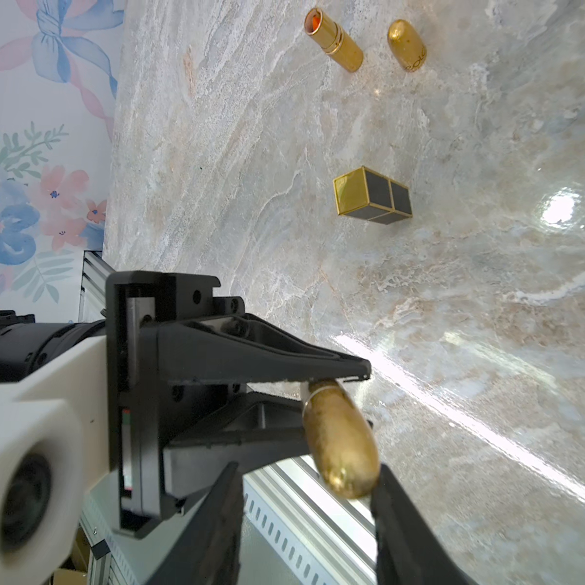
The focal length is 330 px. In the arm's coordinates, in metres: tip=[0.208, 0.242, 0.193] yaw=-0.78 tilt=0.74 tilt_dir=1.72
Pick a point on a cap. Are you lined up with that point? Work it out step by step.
Cap: pixel (340, 440)
Where the gripper would land if lowered vertically: (459, 357)
Offset right in the picture ≈ 0.009 m (measured in the arm's xy plane; from this camera angle, the point appears left of the landing spot)
Offset up in the picture ≈ 0.013 m (measured in the arm's xy plane; from this camera angle, the point appears below the landing spot)
Picture right, in the arm's axes = (cos(yaw), sin(yaw)) = (cos(-0.78), sin(-0.78)) = (0.711, -0.703)
Picture up, in the arm's axes = (-sin(yaw), cos(yaw)) = (0.703, 0.711)
Move = offset right · picture right + offset up · picture up = 0.009 · (0.711, -0.703) + 0.013 · (0.703, 0.711) = (0.016, 0.003) m
New position = tip + move = (0.208, 0.242) + (0.016, 0.003) = (0.224, 0.245) m
Length of the move = √(0.016² + 0.003²) = 0.016 m
Lined up (within 0.02 m)? 0.016 < 0.02, so yes
